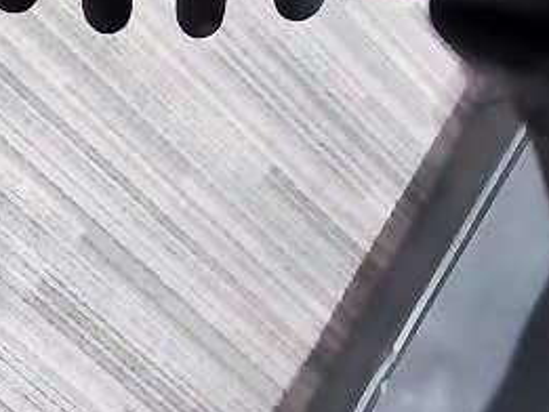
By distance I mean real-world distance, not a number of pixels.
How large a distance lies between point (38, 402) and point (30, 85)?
0.273 m

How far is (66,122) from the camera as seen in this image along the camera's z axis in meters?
0.558

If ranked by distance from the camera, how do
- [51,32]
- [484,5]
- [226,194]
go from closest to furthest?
[484,5], [51,32], [226,194]

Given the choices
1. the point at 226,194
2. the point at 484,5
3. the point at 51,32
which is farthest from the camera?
the point at 226,194

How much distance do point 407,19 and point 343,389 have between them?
0.433 metres

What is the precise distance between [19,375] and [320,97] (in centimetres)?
40.5

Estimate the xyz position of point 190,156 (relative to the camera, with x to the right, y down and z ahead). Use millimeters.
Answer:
(-80, -48, 611)

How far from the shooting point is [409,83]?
0.756 meters

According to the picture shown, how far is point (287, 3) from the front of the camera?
0.183m

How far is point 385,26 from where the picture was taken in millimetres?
752

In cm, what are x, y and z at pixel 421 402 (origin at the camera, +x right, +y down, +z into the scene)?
(11.5, 15.6, 54.6)

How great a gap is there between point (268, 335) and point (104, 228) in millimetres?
188

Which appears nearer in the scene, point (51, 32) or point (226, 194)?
point (51, 32)

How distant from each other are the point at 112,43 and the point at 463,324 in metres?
0.399

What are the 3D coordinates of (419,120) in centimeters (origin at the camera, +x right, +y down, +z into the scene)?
(16.2, -9.7, 75.5)

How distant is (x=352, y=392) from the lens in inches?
21.76

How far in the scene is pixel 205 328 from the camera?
23.42 inches

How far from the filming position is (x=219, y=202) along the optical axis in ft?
2.034

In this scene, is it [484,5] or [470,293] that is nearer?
[484,5]

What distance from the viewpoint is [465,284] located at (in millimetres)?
582

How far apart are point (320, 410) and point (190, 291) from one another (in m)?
0.154

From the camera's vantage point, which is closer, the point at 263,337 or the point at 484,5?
the point at 484,5

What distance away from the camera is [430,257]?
609 millimetres
